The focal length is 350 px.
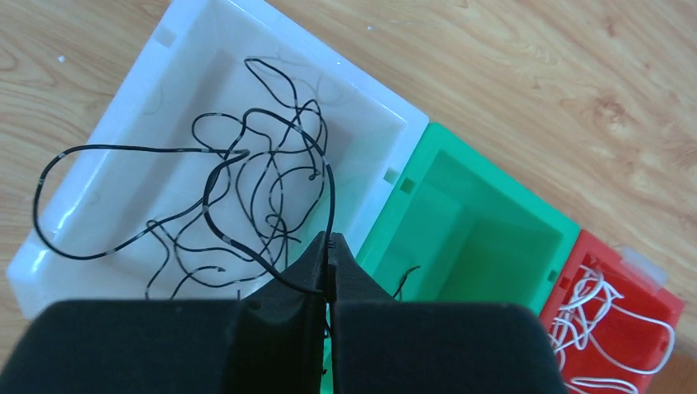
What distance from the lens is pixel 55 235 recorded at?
0.432ft

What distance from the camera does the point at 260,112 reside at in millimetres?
219

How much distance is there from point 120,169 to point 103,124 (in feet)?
0.081

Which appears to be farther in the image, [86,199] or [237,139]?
[237,139]

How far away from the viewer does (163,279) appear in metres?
0.214

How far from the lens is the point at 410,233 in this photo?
0.866ft

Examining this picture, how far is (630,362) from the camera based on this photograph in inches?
10.00

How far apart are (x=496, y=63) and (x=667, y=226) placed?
25.9cm

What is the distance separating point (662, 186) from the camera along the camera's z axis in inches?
13.49

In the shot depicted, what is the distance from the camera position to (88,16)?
0.192 m

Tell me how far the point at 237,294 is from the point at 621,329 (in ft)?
0.917

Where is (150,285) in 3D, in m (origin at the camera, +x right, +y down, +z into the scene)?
(-0.118, 0.054, 0.212)

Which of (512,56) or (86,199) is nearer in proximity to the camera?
(86,199)

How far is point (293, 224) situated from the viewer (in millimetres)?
232

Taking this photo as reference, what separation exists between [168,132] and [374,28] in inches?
5.90

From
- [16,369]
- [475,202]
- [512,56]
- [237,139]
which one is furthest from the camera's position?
[512,56]

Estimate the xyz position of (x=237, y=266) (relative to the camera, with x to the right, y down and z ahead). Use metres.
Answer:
(-0.068, 0.046, 0.225)

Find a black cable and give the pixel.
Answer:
(271, 197)

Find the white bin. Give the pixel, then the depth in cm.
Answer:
(107, 271), 20.3 cm
